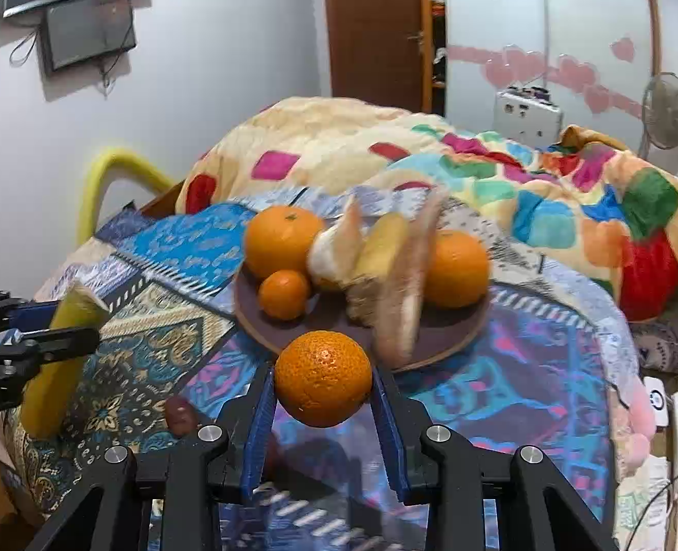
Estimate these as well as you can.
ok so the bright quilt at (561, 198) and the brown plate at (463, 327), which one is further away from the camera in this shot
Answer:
bright quilt
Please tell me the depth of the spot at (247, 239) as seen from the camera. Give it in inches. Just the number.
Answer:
9.1
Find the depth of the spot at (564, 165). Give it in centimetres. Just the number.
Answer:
75.1
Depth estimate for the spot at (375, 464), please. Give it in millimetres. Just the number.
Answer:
142
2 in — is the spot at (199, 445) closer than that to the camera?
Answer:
No
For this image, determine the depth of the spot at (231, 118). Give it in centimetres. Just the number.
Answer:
162.8
